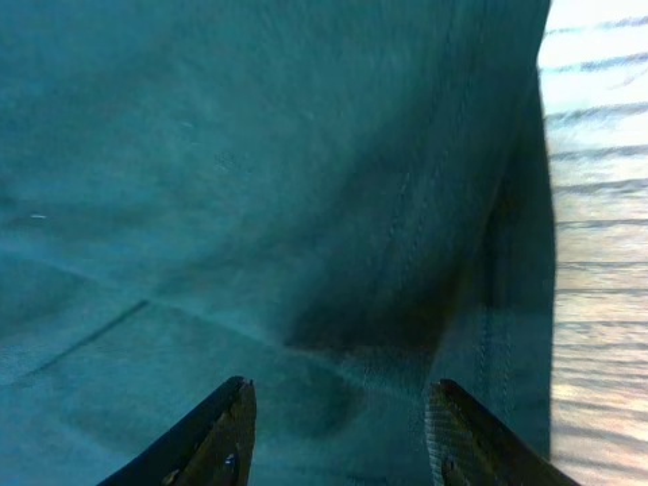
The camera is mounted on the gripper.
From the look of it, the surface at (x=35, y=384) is 0.171 metres from the camera.
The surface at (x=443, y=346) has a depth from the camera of 0.126 metres.
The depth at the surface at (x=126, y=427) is 0.163 metres.
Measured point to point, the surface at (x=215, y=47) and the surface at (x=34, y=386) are 0.144 metres apart.
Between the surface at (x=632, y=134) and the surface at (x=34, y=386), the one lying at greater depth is the surface at (x=34, y=386).
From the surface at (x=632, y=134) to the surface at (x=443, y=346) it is 0.073 metres.
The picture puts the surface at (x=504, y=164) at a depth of 0.112 metres.
